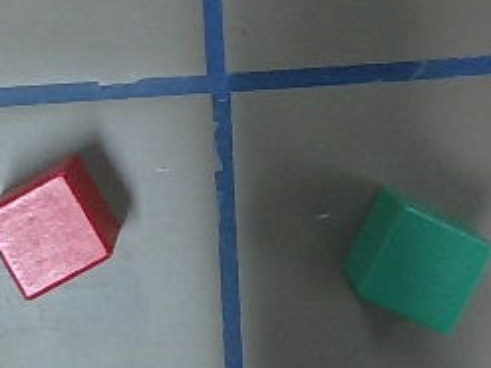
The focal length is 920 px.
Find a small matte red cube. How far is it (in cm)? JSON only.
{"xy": [52, 227], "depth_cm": 43.3}
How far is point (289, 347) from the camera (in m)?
0.493
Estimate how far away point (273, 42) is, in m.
0.471
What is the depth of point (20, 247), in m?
0.434
